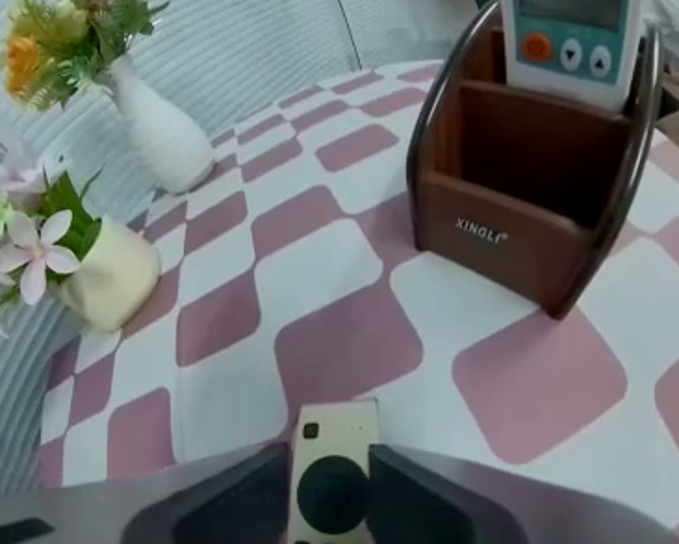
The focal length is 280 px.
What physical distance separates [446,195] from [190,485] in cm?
16.0

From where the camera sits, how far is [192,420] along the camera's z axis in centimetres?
16.4

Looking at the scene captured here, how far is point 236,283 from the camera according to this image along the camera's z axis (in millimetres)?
229

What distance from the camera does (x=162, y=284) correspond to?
27.0 centimetres

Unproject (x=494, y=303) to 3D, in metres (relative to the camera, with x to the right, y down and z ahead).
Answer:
(0.090, 0.017, 0.151)

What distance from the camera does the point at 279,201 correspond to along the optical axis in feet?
0.925

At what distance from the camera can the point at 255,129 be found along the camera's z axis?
1.487 feet

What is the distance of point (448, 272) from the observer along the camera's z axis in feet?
0.566

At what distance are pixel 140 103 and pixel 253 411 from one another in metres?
0.393

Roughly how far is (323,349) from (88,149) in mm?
573

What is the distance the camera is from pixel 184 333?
215 millimetres

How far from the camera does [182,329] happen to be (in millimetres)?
219

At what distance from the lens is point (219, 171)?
391 mm

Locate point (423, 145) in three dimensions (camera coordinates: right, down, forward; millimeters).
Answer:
(43, -65, 136)

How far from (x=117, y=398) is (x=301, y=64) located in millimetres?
978

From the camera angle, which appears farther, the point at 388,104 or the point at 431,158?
the point at 388,104

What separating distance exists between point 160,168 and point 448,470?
448mm

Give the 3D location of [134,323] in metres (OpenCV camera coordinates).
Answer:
(-0.214, 0.050, 0.250)

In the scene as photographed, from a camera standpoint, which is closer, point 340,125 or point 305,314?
point 305,314

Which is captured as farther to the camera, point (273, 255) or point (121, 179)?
point (121, 179)

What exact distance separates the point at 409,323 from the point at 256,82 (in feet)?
2.622

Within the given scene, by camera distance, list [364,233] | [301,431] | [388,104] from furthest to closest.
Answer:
1. [388,104]
2. [364,233]
3. [301,431]

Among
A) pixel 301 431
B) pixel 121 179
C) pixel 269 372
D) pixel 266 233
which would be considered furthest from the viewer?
pixel 121 179
